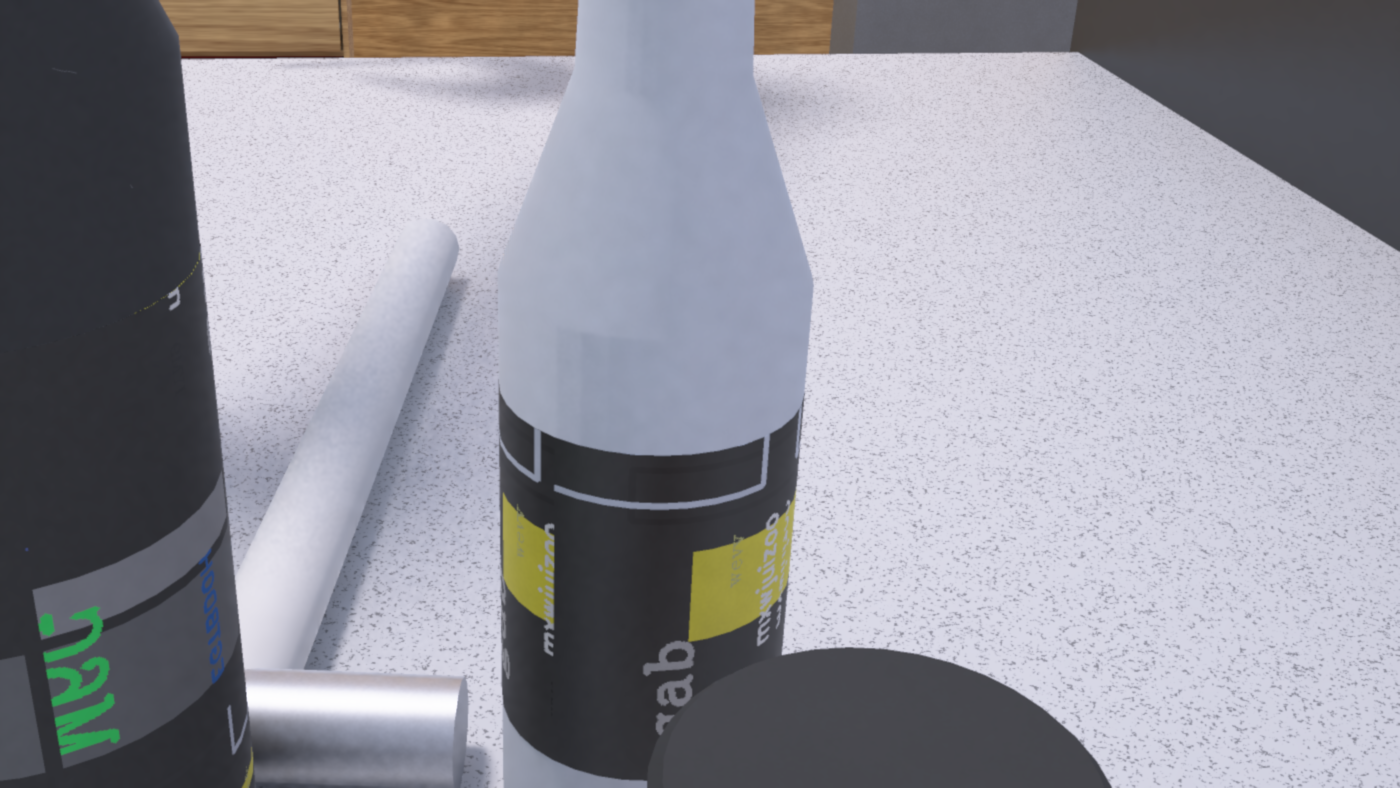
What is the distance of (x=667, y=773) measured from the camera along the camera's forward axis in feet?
0.662

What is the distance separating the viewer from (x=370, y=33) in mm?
2685

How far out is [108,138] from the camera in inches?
9.00

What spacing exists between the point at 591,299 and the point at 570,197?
1.8 centimetres

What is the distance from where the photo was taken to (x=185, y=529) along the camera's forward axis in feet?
0.872

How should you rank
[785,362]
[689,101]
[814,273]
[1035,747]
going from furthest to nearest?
[814,273], [785,362], [689,101], [1035,747]

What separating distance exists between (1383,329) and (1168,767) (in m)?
0.324

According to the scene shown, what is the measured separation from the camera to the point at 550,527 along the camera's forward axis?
29.5 centimetres

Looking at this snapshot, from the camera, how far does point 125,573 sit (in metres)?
0.255

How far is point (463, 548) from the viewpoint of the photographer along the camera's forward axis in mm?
462

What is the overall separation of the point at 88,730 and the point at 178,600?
0.083 ft

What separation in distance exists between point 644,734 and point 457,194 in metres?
0.463

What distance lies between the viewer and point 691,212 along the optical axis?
26.9cm

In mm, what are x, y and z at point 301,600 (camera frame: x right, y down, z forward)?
(-101, 52, 398)

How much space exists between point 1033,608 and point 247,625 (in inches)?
8.52

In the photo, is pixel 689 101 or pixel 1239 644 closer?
pixel 689 101

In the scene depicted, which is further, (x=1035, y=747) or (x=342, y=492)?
(x=342, y=492)

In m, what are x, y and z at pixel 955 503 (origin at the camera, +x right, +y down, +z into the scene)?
(0.081, 0.035, 0.499)

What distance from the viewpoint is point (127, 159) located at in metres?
0.233

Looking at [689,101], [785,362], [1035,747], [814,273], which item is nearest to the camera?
[1035,747]

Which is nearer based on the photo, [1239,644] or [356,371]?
[1239,644]

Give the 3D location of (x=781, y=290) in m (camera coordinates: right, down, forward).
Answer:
(0.015, -0.019, 0.281)

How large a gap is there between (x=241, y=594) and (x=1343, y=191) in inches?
23.02
